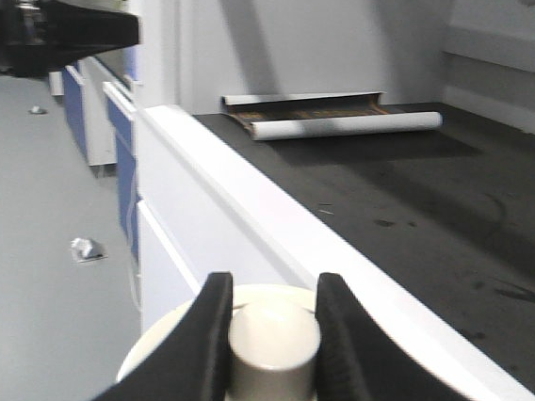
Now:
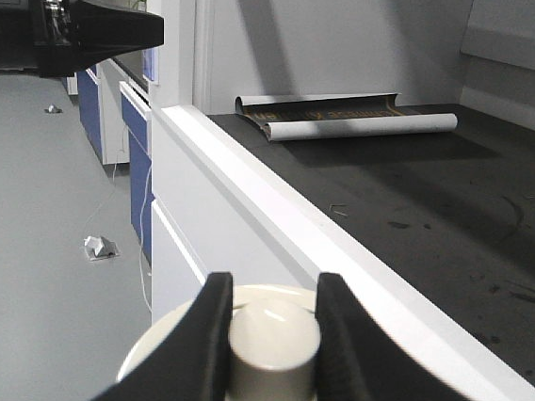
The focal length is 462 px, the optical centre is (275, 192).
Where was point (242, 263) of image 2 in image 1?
[230, 263]
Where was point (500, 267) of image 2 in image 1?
[483, 264]
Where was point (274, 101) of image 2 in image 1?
[259, 100]
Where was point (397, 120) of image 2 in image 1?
[382, 119]
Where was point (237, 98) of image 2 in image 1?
[222, 97]
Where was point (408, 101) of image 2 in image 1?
[392, 99]
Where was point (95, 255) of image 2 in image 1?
[83, 257]
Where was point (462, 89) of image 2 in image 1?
[445, 88]
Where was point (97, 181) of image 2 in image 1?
[84, 182]
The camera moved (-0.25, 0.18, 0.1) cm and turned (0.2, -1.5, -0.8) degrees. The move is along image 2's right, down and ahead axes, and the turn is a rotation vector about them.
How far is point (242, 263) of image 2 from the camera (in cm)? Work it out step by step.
Same point in image 1: (230, 263)
Lens distortion: small
Without the rotation = (230, 263) rotated by (-0.2, 1.5, 0.8) degrees = (241, 264)
Disparity in x = 241 − 242 = -1 px, too small to triangulate
Depth by eye ≈ 59.9 cm
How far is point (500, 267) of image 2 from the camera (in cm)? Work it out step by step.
Same point in image 1: (483, 264)
Lens distortion: small
Without the rotation = (483, 264) rotated by (-0.2, 1.5, 0.8) degrees = (497, 270)
Disparity in x = 497 − 500 = -3 px, too small to triangulate
Depth by eye ≈ 51.4 cm
